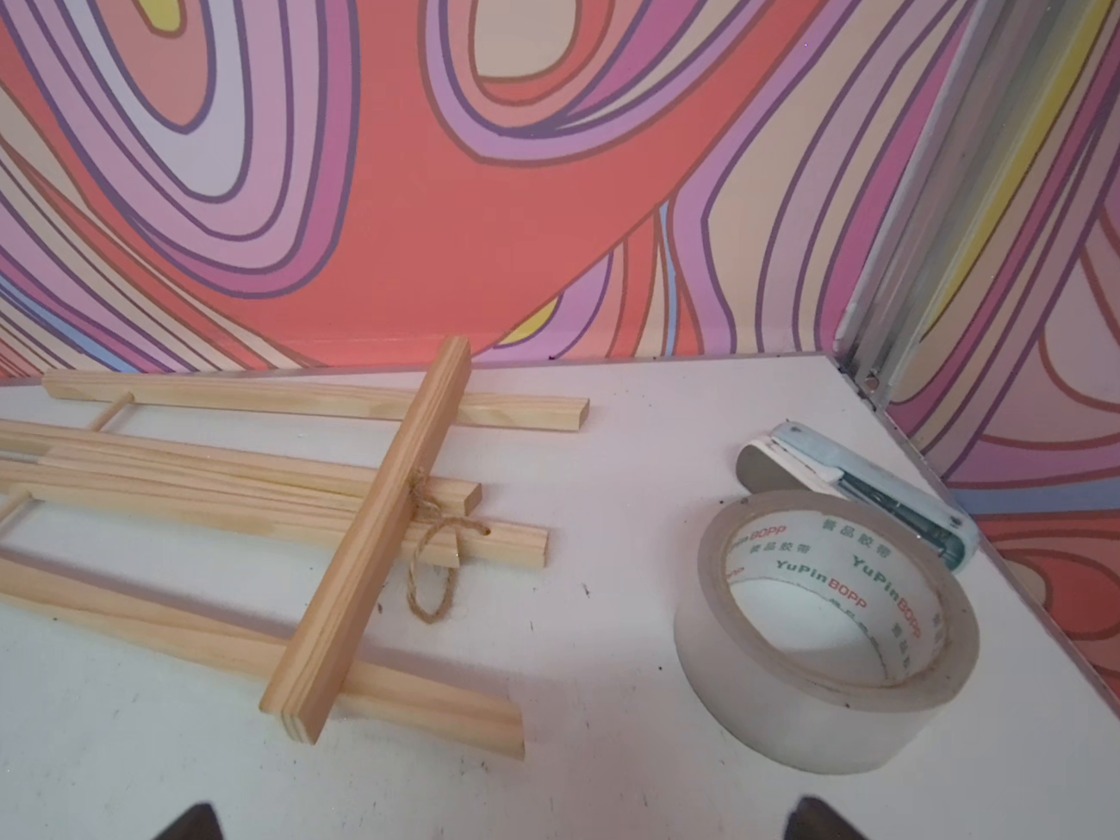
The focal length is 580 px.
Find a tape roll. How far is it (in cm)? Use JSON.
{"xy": [827, 634], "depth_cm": 25.9}
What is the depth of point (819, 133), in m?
0.359
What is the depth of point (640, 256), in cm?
40.5
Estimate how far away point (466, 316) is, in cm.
42.7
